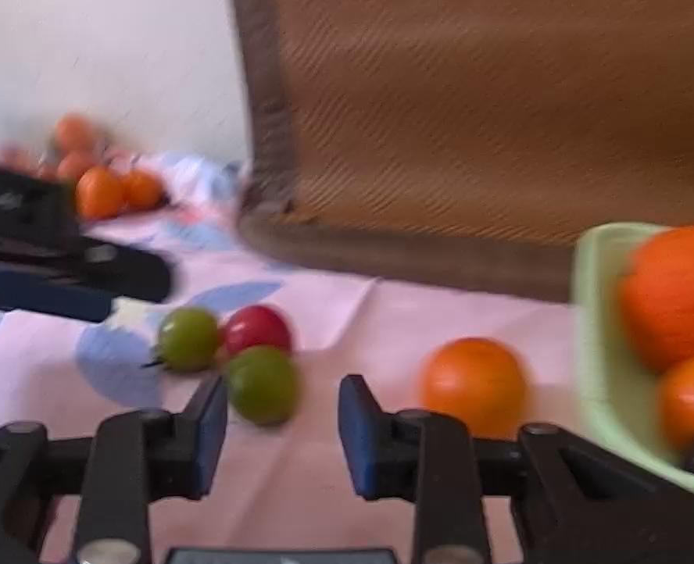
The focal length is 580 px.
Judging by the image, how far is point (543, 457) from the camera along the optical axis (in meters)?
0.08

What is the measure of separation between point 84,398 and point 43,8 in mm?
374

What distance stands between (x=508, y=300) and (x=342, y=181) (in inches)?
6.02

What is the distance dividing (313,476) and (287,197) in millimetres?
250

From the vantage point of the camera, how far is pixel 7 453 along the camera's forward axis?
0.241ft

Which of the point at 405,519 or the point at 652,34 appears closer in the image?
the point at 405,519

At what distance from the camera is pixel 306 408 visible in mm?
215

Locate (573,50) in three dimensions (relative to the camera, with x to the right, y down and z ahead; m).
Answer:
(0.137, -0.134, 0.308)

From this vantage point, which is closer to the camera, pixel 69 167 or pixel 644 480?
pixel 644 480

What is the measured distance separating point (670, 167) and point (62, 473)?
0.36m

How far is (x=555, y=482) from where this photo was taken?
7.6cm

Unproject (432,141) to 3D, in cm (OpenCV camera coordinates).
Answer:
(5.6, -9.0, 36.7)

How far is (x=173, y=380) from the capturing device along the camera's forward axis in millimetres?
229

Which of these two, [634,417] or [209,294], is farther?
[209,294]

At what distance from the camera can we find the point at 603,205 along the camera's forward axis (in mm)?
337

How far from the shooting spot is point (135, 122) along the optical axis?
17.30 inches

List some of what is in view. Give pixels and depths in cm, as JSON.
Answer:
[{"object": "orange", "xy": [474, 387], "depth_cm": 19.4}, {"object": "bowl", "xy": [598, 376], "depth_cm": 15.0}]

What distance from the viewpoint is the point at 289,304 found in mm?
287
